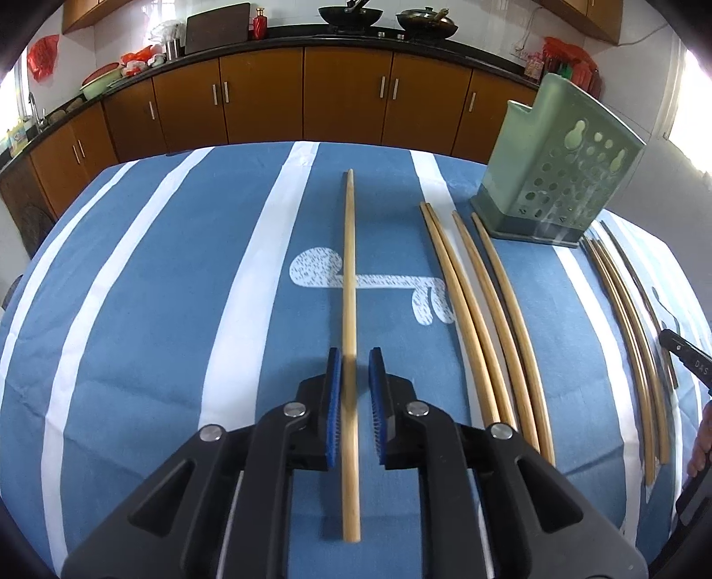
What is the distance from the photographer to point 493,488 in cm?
4.9

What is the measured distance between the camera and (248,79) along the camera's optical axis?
2.745 ft

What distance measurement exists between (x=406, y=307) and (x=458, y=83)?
1.269 meters

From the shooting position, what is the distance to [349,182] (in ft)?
0.701

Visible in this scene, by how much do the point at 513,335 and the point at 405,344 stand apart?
0.070m

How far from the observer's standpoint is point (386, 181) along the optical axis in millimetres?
229

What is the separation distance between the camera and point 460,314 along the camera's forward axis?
0.145m

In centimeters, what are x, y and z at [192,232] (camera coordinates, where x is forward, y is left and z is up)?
(17.2, 12.0, 4.3)

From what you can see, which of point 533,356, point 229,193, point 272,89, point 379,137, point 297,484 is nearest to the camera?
point 297,484

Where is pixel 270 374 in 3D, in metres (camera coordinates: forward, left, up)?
(0.120, 0.040, -0.039)

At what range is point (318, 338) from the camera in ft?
0.439

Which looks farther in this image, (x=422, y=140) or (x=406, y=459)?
(x=422, y=140)

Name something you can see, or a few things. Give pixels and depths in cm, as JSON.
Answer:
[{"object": "green perforated holder", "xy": [564, 165], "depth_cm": 13.7}, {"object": "pale wooden chopstick", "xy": [349, 285], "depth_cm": 15.1}]

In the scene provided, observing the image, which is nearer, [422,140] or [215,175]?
[215,175]

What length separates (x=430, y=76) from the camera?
880mm

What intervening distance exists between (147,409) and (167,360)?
0.029 m

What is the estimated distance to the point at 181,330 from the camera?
127mm

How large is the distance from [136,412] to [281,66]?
1.235 meters
